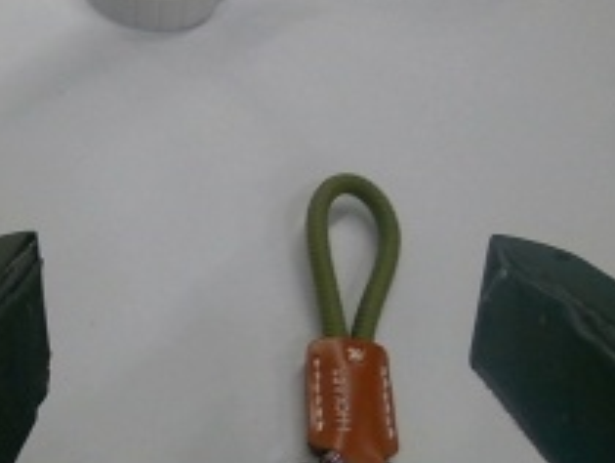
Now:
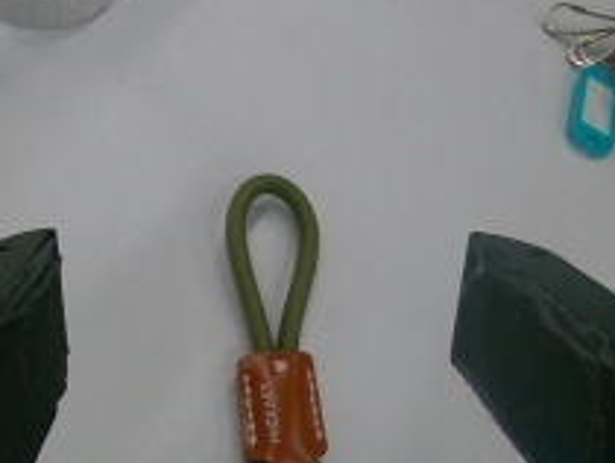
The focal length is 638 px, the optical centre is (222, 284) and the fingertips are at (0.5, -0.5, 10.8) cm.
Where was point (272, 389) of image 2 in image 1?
[345, 375]
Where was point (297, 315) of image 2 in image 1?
[374, 307]
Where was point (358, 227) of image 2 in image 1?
[437, 240]
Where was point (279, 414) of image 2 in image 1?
[351, 402]
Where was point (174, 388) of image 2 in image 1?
[236, 366]
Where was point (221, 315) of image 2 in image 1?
[292, 302]
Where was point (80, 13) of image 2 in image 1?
[182, 19]
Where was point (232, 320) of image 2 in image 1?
[305, 309]
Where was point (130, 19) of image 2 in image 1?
[226, 34]
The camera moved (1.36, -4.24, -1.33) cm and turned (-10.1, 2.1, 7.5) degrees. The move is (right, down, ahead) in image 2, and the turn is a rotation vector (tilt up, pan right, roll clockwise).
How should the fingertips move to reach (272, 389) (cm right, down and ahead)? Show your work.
Same point in image 1: (345, 375)
Lens distortion: small
Corrected for the turn = (345, 375) rotated by (10.1, -2.1, -7.5) degrees = (323, 247)
Parallax in y = 247 - 389 = -142 px
Pixels from centre = 247 - 284 = -37 px
Depth = (focal length * move down - pixels from centre * move ahead) / parallax = (638 * (-4.24) - (-37) * (-1.33)) / (-142) = (-2705.12 - 49.21) / (-142) = -2754.33 / (-142) = 19.4 cm
Right of the camera = (x - centre x) * depth / focal length = (272 - 222) * 19.4 / 638 = 1.5 cm
Down from the camera = (y - centre y) * depth / focal length = (389 - 284) * 19.4 / 638 = 3.2 cm
From the fingertips = (right, down, depth) - fingertips = (1.5, 3.2, 19.4) - (0.5, -0.5, 10.8) = (1.0, 3.7, 8.6) cm
Is that point where the fingertips would close? no
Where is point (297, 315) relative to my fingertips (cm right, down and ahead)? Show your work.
Same point in image 1: (374, 307)
Lens distortion: small
Corrected for the turn = (374, 307) rotated by (10.1, -2.1, -7.5) degrees = (345, 176)
Parallax in y = 176 - 315 = -139 px
Pixels from centre = 176 - 284 = -108 px
Depth = (focal length * move down - pixels from centre * move ahead) / parallax = (638 * (-4.24) - (-108) * (-1.33)) / (-139) = (-2705.12 - 143.64) / (-139) = -2848.76 / (-139) = 20.5 cm
Right of the camera = (x - centre x) * depth / focal length = (297 - 222) * 20.5 / 638 = 2.4 cm
Down from the camera = (y - centre y) * depth / focal length = (315 - 284) * 20.5 / 638 = 1.0 cm
From the fingertips = (right, down, depth) - fingertips = (2.4, 1.0, 20.5) - (0.5, -0.5, 10.8) = (1.9, 1.5, 9.7) cm
Is that point where the fingertips would close? no
